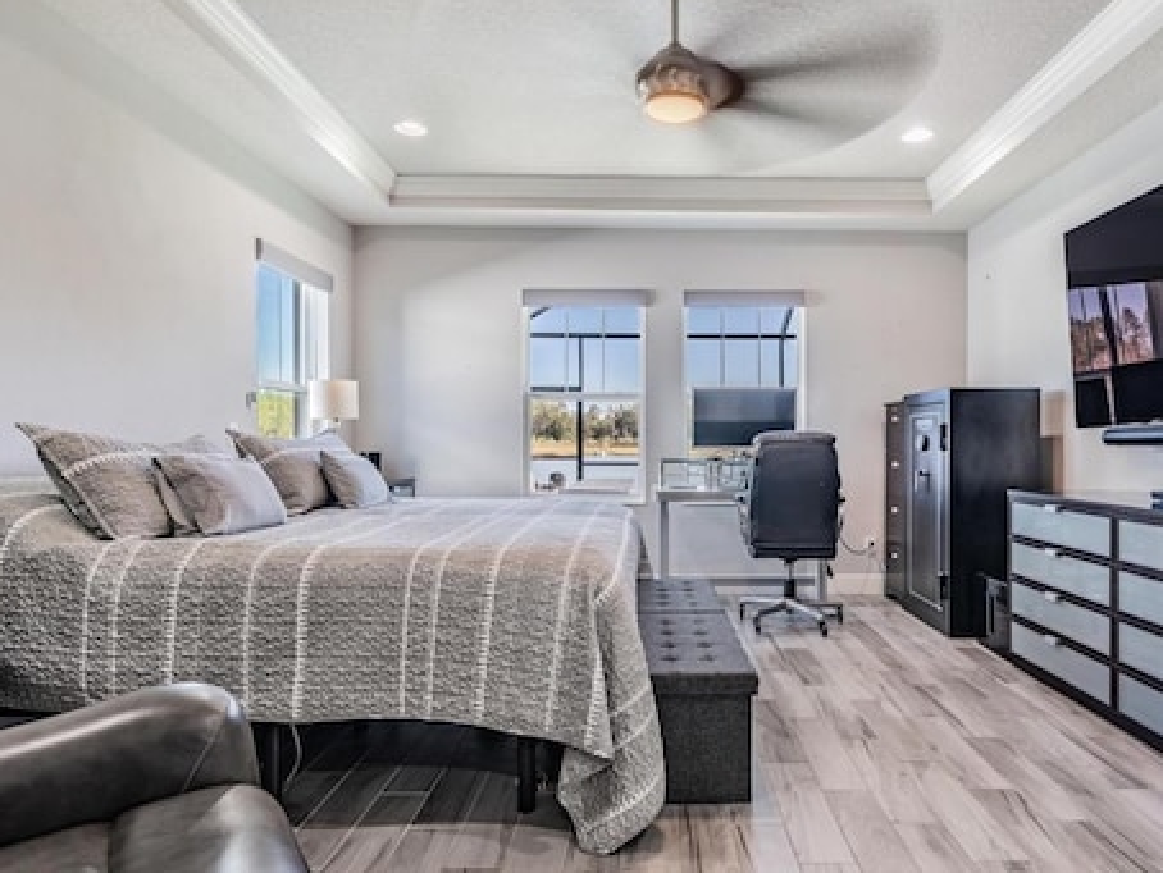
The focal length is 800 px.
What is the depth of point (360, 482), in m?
3.578
